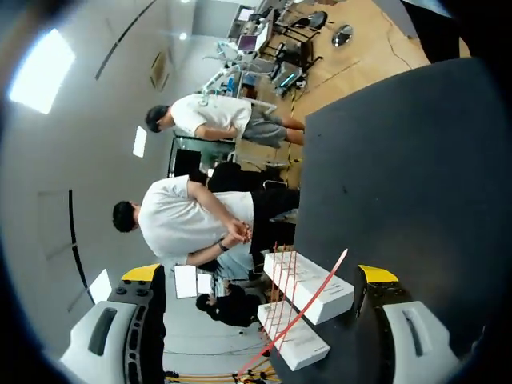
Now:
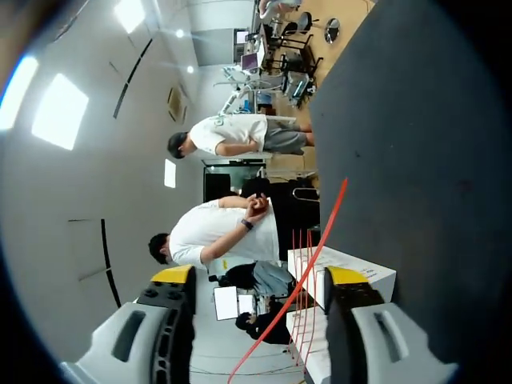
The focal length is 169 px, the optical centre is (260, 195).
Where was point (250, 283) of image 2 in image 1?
[214, 267]
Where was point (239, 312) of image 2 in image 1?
[198, 291]
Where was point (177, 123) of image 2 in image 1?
[156, 90]
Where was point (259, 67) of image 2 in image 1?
[256, 51]
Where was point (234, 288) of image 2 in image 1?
[193, 267]
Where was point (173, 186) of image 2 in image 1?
[141, 155]
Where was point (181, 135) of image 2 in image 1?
[161, 109]
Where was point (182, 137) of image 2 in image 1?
[163, 111]
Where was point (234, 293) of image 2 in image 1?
[194, 272]
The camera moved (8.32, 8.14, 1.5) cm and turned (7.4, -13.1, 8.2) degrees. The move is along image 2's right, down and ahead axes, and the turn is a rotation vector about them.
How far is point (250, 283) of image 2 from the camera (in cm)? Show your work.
In image 1: (214, 267)
Lens distortion: too large to triangulate
Estimated depth ≈ 131.8 cm
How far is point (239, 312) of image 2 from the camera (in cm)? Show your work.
In image 1: (198, 291)
Lens distortion: too large to triangulate
Estimated depth ≈ 220.0 cm
